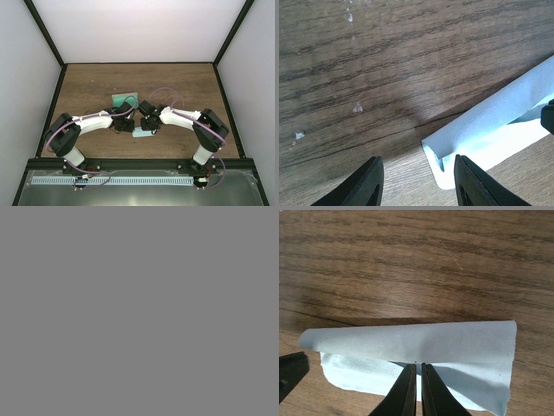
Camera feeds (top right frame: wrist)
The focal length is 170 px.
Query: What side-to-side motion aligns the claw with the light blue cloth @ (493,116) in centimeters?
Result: Right by 4.8 cm
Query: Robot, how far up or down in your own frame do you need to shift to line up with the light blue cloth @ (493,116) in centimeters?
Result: Up by 1.8 cm
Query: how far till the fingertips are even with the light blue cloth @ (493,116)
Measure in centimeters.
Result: Approximately 2.4 cm
